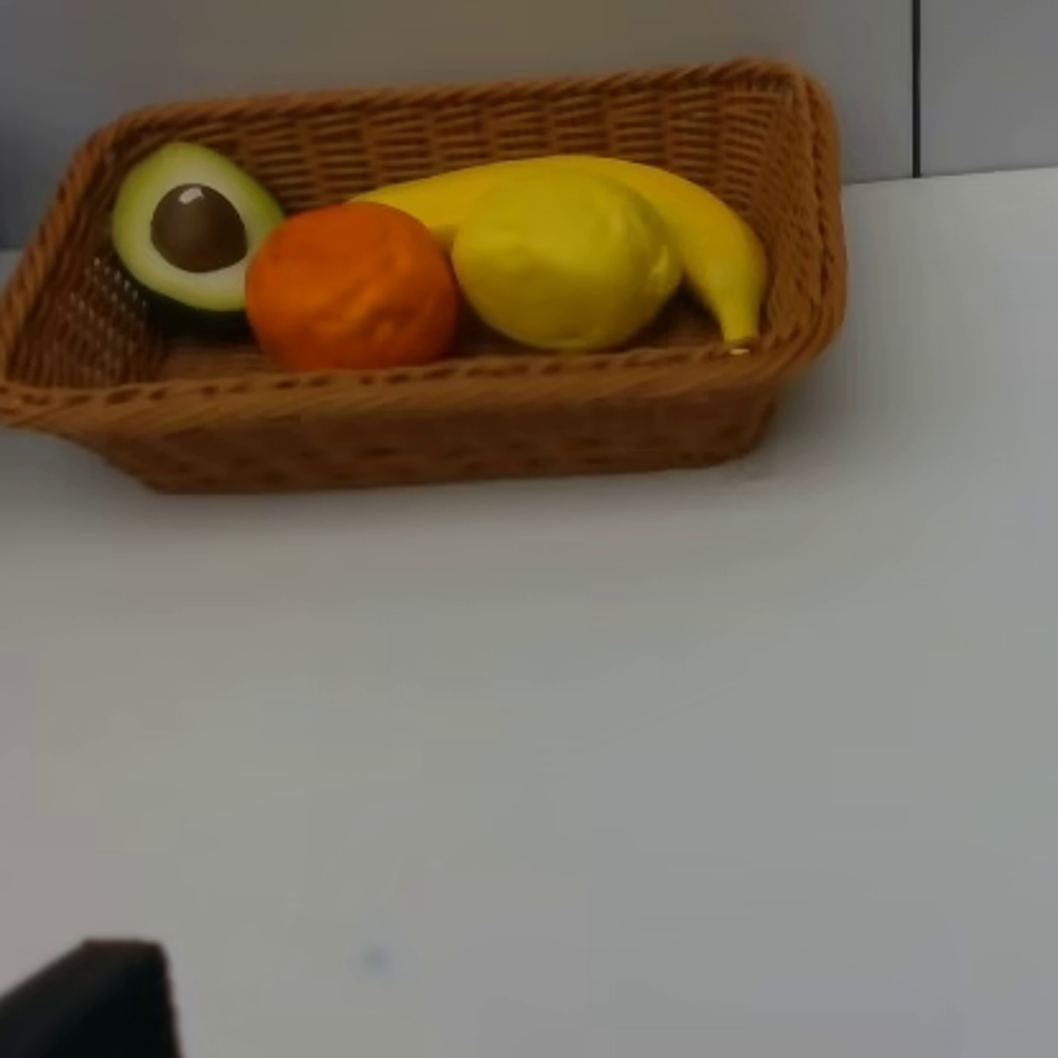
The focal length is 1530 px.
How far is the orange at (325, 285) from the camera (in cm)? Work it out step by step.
True span ≈ 7.3 cm
Edge pixels: (246, 285), (455, 285)
Span in pixels = 455 − 246 = 209 px
Depth = focal length × true span / span in pixels = 1530 × 7.3 / 209 = 53.4 cm
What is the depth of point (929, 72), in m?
0.637
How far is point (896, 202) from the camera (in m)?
0.663
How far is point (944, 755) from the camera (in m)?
0.460
